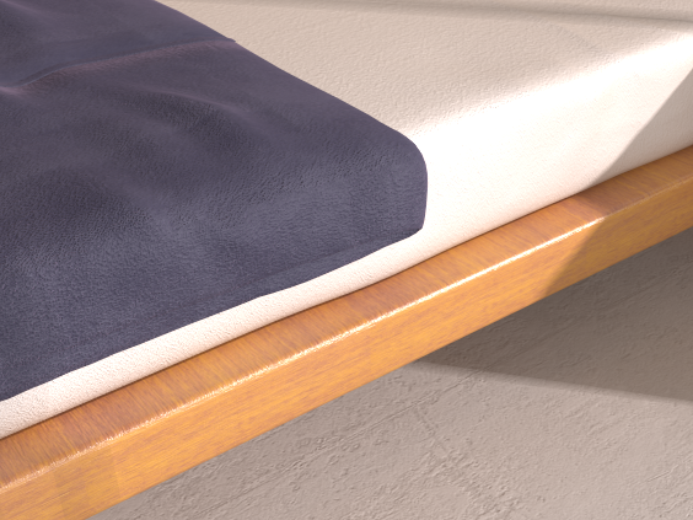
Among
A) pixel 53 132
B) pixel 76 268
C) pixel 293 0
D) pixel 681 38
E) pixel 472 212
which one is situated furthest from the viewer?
pixel 293 0

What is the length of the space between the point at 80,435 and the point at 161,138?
1.50 ft

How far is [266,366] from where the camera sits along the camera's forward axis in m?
1.66

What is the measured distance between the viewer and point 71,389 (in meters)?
1.53

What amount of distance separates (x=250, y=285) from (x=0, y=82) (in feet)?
2.01

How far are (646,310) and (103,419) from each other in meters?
1.21

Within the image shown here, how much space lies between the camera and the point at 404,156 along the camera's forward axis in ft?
5.57

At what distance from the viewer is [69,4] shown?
7.39ft

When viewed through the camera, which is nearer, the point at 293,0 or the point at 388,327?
the point at 388,327

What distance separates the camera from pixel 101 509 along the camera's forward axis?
5.16ft

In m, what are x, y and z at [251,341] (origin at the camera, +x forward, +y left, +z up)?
(1.71, 0.15, -0.13)

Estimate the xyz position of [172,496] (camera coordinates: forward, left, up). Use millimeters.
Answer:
(1862, 297, -403)

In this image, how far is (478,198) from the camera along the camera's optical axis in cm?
187

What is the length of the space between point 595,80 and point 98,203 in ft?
3.05

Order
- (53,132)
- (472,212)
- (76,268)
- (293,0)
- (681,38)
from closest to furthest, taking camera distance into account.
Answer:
(76,268) < (53,132) < (472,212) < (681,38) < (293,0)

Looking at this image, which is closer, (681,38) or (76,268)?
(76,268)

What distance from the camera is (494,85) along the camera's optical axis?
188 cm

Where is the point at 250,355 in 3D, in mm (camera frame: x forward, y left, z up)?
(1678, 148, -148)

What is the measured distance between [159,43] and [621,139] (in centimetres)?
88

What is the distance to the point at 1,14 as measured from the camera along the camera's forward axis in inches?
84.1

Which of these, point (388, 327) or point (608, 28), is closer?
point (388, 327)

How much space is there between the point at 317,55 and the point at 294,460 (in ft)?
2.42

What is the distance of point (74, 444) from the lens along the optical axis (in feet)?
4.99
